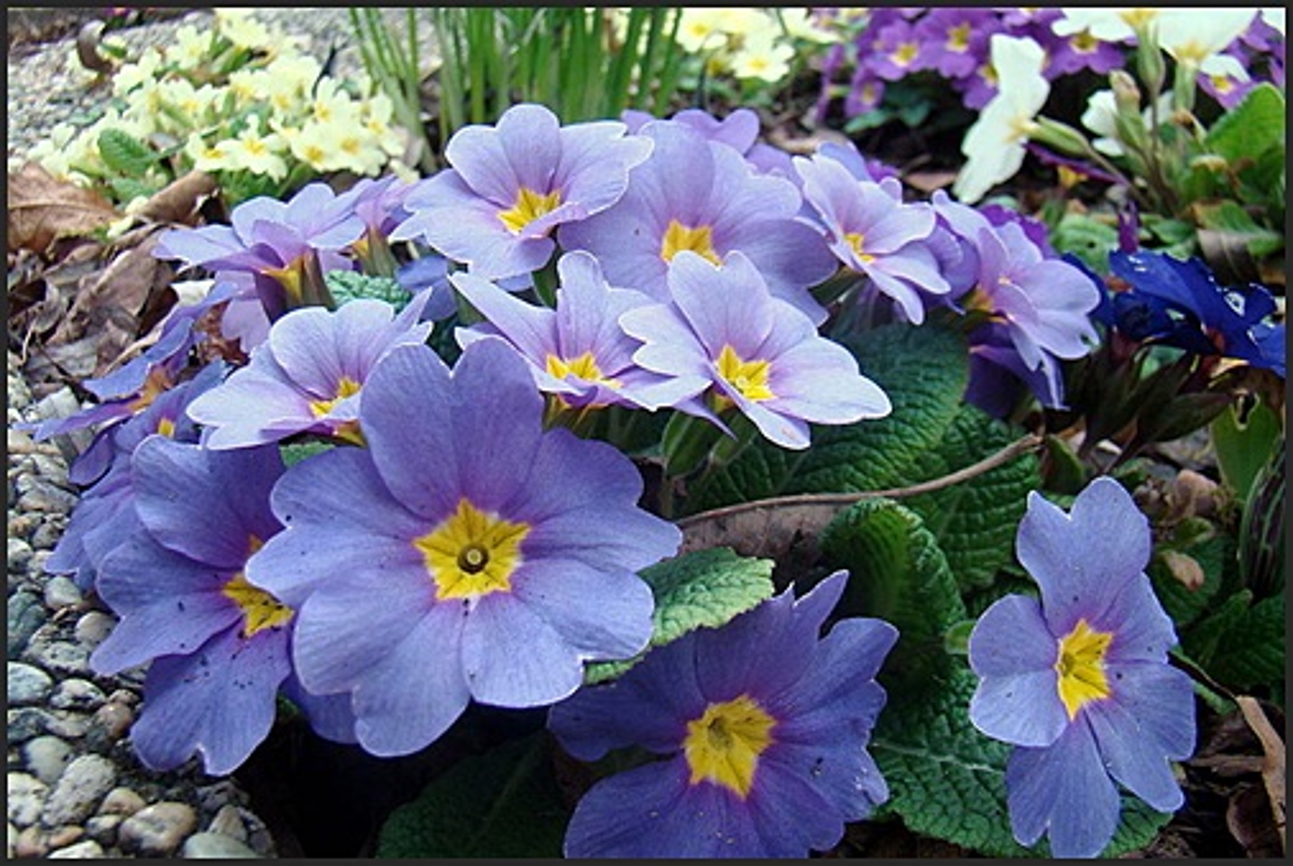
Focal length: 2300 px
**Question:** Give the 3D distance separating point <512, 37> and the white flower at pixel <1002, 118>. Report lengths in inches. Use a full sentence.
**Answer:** As the crow flies, point <512, 37> to the white flower at pixel <1002, 118> is 3.4 inches.

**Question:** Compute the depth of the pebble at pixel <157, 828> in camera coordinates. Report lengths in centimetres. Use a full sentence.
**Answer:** In camera coordinates, the pebble at pixel <157, 828> has a depth of 22.0 centimetres.

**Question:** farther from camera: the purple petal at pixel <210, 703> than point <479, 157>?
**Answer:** no

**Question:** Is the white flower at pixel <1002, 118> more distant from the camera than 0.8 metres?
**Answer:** no

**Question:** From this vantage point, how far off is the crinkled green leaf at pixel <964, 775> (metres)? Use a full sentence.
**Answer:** The crinkled green leaf at pixel <964, 775> is at a depth of 0.248 metres.

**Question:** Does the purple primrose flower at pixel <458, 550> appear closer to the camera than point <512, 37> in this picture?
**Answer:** yes

